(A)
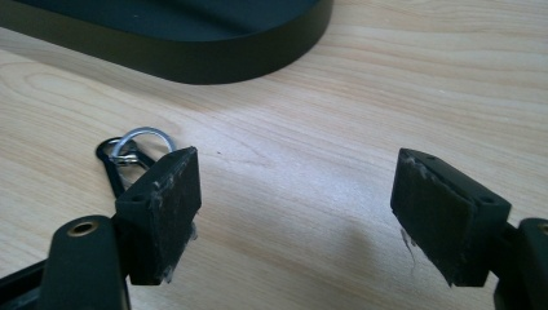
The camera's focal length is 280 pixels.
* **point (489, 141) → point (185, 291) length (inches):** 6.1
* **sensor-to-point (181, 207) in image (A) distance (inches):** 3.1
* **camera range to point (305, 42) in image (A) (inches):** 6.3
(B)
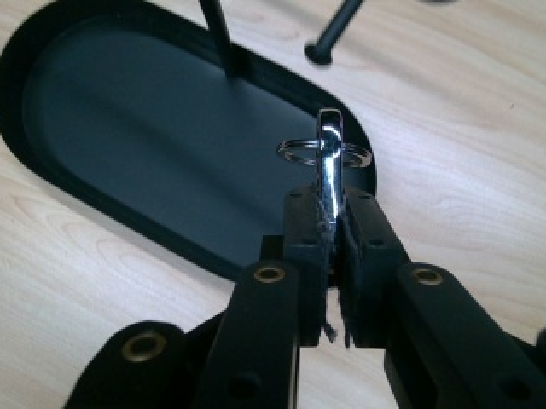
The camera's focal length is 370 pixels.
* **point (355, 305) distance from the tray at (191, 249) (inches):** 8.7
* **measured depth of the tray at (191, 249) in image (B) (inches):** 11.2
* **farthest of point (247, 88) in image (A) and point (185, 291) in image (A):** point (247, 88) in image (A)
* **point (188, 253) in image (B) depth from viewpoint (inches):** 11.1
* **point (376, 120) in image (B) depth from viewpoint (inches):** 11.5
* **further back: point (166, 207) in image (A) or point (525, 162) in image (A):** point (525, 162) in image (A)
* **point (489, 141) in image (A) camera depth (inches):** 5.4
